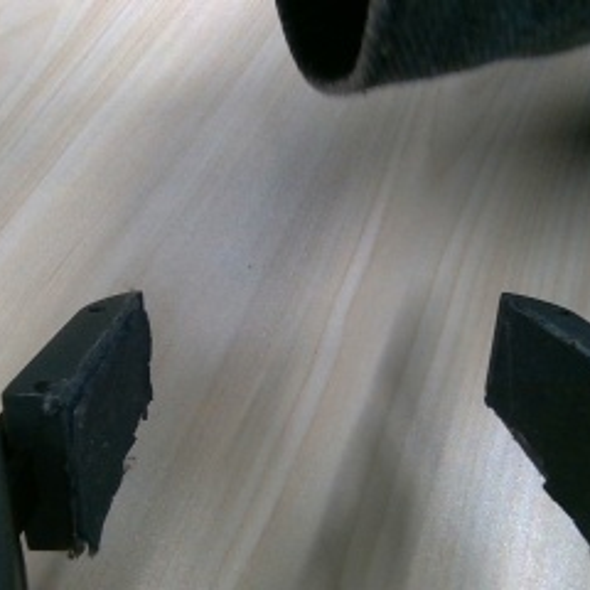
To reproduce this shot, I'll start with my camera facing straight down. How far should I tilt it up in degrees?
27 deg

